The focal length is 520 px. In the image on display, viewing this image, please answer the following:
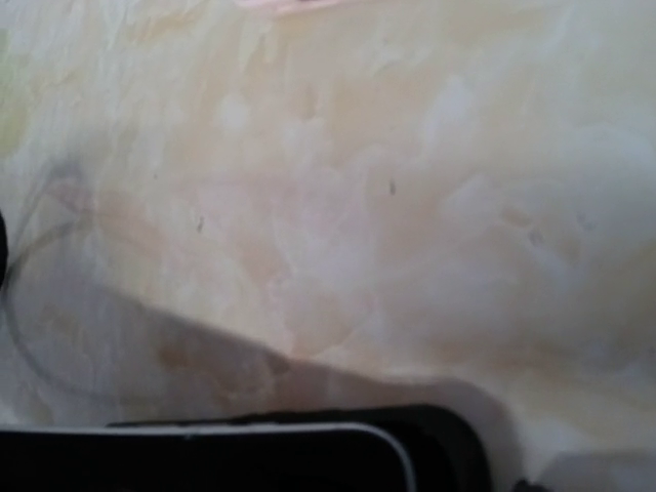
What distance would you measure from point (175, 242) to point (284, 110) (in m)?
0.06

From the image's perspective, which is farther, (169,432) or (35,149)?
(35,149)

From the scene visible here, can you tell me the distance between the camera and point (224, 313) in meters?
0.16

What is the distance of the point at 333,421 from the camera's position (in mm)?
126

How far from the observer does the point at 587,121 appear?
95 millimetres

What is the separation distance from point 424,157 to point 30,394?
255mm

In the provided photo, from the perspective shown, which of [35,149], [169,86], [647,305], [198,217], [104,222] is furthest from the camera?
[35,149]

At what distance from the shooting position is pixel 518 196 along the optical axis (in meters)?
0.10

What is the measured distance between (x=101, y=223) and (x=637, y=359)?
8.03 inches

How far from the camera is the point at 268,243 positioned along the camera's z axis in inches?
5.83

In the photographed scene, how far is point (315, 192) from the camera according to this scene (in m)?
0.14

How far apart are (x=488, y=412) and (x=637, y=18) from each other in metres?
0.09

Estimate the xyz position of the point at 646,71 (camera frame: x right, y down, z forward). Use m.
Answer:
(0.062, -0.033, 0.088)

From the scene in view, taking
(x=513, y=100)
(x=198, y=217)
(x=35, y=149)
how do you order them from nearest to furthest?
(x=513, y=100) → (x=198, y=217) → (x=35, y=149)

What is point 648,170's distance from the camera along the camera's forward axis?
8.7 centimetres

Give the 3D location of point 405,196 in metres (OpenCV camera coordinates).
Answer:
(0.019, -0.012, 0.121)

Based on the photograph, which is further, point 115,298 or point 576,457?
point 115,298

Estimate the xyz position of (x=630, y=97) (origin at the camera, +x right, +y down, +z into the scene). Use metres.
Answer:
(0.059, -0.028, 0.089)

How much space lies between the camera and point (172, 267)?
17.8cm

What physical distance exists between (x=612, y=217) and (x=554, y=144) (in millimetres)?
19

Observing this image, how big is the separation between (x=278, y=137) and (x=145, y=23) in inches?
4.43

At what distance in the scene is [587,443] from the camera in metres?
0.09

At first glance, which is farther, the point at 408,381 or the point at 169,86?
the point at 169,86
